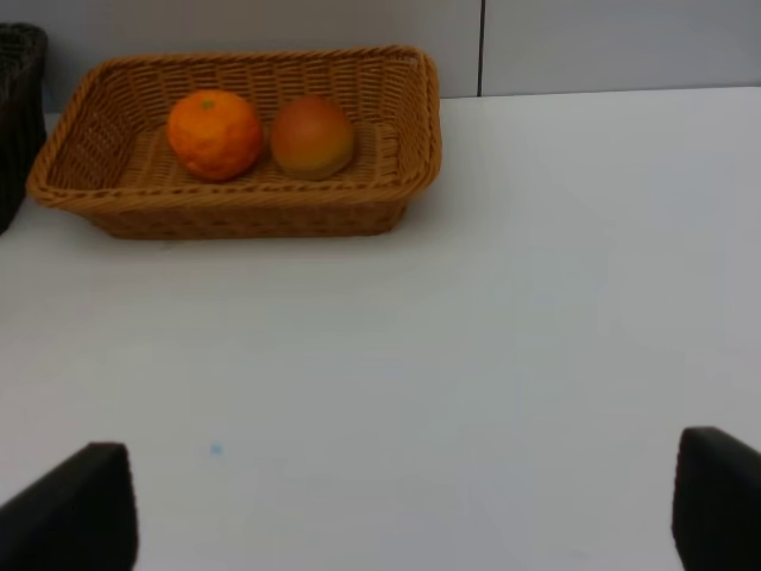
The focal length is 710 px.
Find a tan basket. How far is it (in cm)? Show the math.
Pixel: (238, 215)
Edge pixels: (40, 153), (440, 138)
Size in pixels = sqrt((440 - 40)^2 + (153 - 138)^2) = 400 px
Actual size: about 30.0 cm
Depth = focal length * actual size / size in pixels = 710 * 30.0 / 400 = 53.2 cm
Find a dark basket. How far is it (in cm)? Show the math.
Pixel: (19, 71)
Edge pixels: (23, 24), (23, 200)
Size in pixels = 200 - 24 = 176 px
Actual size: about 14.9 cm
Depth = focal length * actual size / size in pixels = 710 * 14.9 / 176 = 60.1 cm
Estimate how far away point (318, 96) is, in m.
0.596
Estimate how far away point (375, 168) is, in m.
0.604
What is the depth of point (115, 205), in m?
0.499
